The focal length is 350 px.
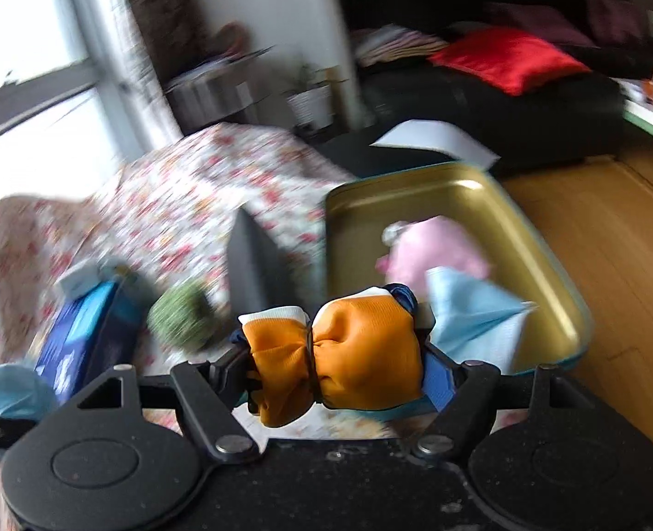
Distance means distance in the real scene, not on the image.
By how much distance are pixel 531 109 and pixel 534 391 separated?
1.04 meters

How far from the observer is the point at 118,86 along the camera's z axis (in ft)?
3.50

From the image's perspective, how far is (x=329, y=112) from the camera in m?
1.07

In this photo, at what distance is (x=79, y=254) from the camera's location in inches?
18.02

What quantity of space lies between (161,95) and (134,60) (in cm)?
20.5

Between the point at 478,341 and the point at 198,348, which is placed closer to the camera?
the point at 478,341

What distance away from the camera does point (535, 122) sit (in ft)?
2.76

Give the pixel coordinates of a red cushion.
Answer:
(508, 57)

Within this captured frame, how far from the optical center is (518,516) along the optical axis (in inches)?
1.45

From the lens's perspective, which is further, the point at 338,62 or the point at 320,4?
the point at 338,62

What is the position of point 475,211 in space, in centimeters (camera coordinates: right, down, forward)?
(16.9, -6.1, 36.3)

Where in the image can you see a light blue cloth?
[471, 322]

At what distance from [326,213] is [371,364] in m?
0.28

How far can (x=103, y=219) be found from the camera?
564 mm

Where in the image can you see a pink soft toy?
[434,248]

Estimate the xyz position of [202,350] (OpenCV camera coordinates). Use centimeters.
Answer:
(-10.7, 7.3, 27.7)

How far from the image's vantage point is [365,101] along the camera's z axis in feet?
3.22

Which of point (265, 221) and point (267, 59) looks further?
point (267, 59)

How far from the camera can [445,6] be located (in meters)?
1.61

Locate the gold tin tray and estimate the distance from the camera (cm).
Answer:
[554,281], 24.1 cm

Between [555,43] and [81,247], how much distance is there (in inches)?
86.11
